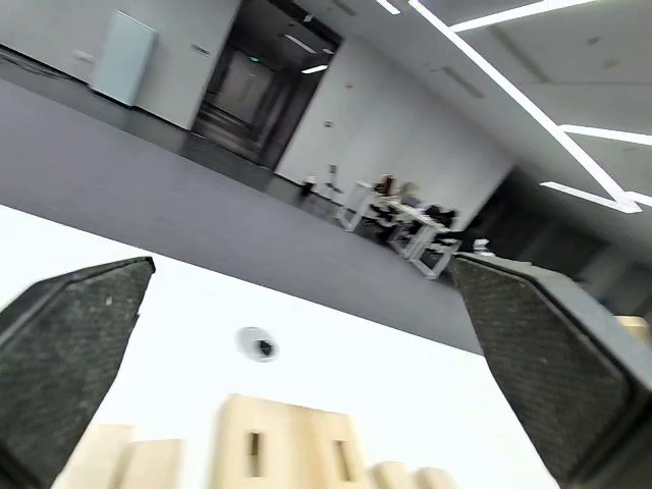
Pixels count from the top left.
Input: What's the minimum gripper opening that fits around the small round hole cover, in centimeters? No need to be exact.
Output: Around 5 centimeters across.
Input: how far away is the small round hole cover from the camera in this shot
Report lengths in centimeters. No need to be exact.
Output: Maybe 38 centimeters.
